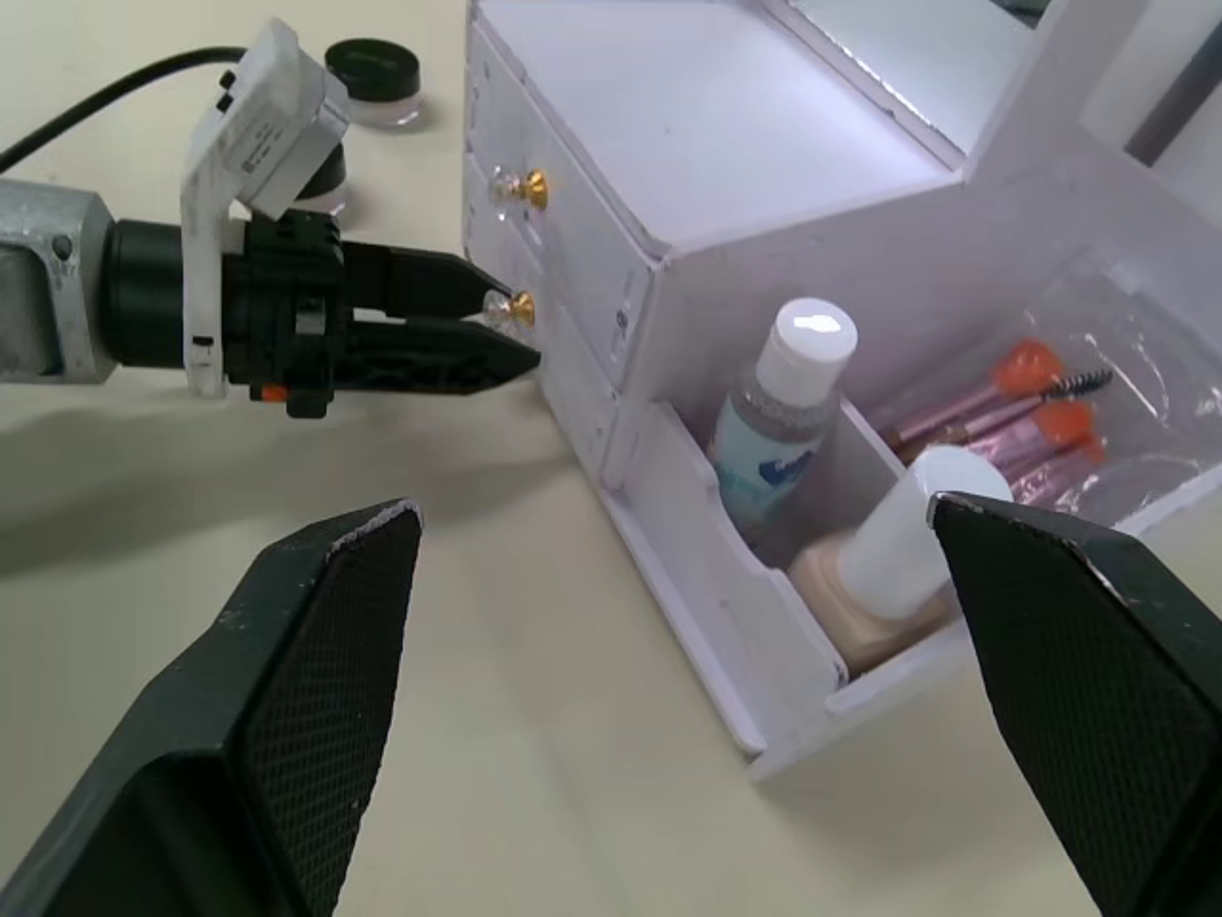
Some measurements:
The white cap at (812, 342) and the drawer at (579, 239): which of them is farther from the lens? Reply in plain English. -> It's the drawer.
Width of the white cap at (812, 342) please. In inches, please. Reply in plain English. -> Something like 0.8 inches.
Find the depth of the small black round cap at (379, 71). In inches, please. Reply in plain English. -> Around 16.6 inches.
